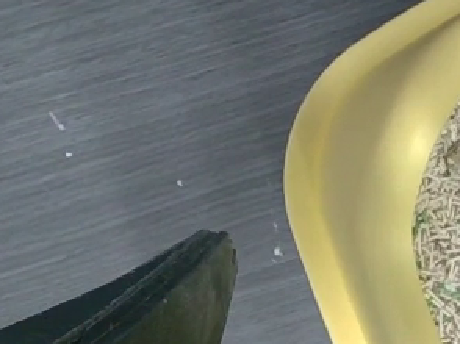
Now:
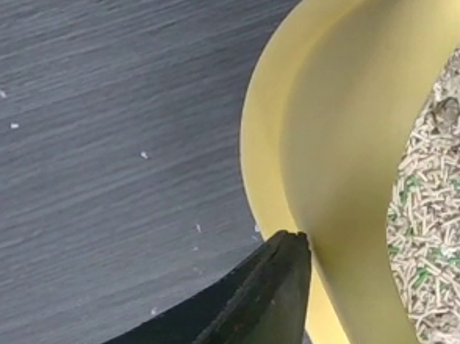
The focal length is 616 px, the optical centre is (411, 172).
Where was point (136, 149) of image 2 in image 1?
[173, 177]
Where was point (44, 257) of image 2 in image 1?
[83, 273]
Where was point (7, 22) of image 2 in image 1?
[71, 66]
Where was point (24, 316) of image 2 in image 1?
hidden
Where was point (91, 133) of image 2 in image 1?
[135, 163]
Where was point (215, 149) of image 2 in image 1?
[243, 179]
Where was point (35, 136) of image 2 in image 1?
[85, 164]
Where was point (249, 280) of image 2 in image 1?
on the gripper
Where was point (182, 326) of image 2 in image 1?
on the gripper
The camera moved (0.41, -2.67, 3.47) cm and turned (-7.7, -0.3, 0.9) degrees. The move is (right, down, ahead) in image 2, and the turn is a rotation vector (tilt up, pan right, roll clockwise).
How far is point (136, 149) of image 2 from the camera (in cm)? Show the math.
In image 1: (173, 177)
Lens distortion: small
With the camera's turn undone = (173, 177) rotated by (7.7, 0.3, -0.9) degrees = (174, 98)
Disparity in y = 98 − 149 = -51 px
Pixels from centre = 98 − 172 = -74 px
Depth = (focal length × move down − pixels from centre × move ahead) / disparity = (616 × (-2.67) − (-74) × 3.47) / (-51) = (-1644.72 − (-256.78)) / (-51) = -1387.94 / (-51) = 27.2 cm
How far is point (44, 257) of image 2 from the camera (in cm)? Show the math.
In image 1: (83, 273)
Lens distortion: small
With the camera's turn undone = (83, 273) rotated by (7.7, 0.3, -0.9) degrees = (92, 194)
Disparity in y = 194 − 257 = -63 px
Pixels from centre = 194 − 172 = 22 px
Depth = (focal length × move down − pixels from centre × move ahead) / disparity = (616 × (-2.67) − 22 × 3.47) / (-63) = (-1644.72 − 76.34) / (-63) = -1721.06 / (-63) = 27.3 cm
